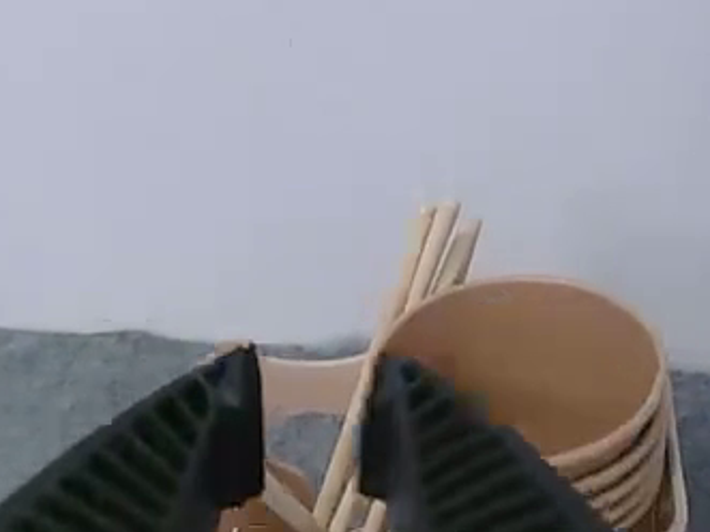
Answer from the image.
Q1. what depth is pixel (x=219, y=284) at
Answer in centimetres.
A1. 58.1 centimeters

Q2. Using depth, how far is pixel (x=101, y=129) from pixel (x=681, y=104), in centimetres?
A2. 30.5 centimeters

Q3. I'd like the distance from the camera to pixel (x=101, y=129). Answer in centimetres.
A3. 53.4 centimeters

